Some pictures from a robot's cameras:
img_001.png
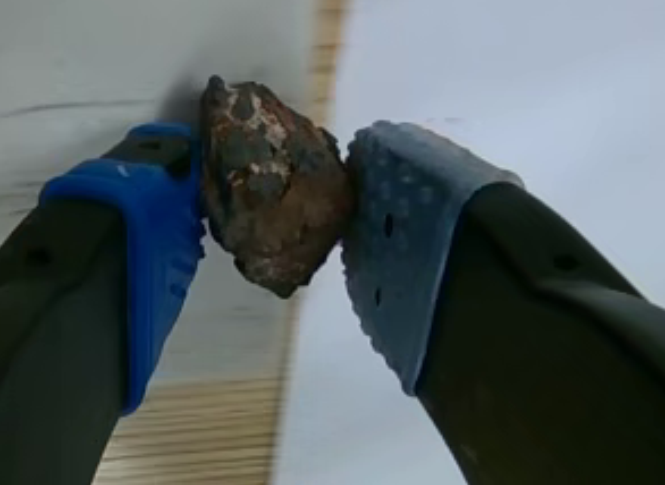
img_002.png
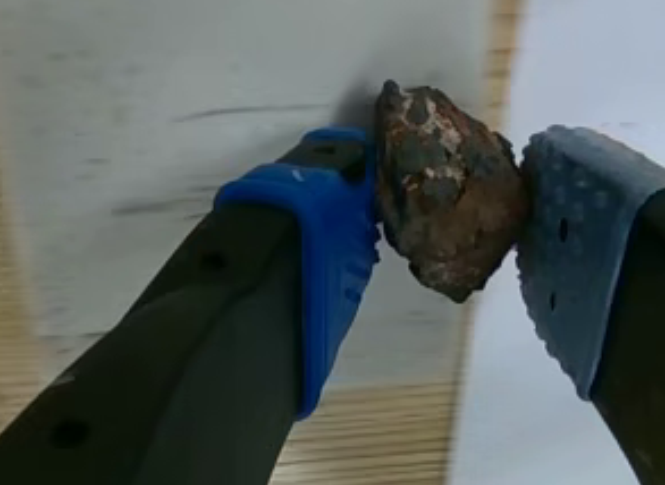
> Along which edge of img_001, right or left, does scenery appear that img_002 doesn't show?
Right
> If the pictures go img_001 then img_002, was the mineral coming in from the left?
Yes
